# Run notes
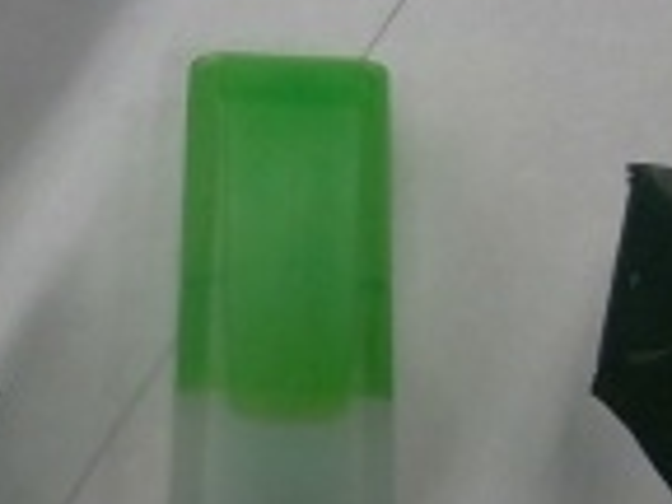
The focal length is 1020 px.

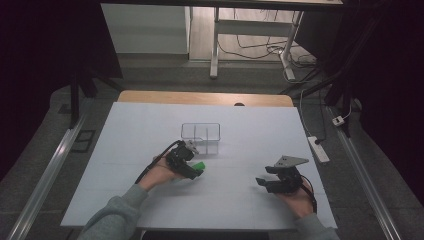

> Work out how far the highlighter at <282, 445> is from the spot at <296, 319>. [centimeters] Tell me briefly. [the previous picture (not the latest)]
roughly 1.3cm
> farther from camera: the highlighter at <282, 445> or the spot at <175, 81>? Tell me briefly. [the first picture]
My answer is the spot at <175, 81>.
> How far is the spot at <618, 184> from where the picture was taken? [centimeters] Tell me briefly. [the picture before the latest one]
It's about 13.2cm away.
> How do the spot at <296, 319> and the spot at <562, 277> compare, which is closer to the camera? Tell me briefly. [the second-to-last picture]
I'd say the spot at <296, 319>.
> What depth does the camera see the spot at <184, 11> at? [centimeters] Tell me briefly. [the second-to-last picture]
13.1cm, roughly.
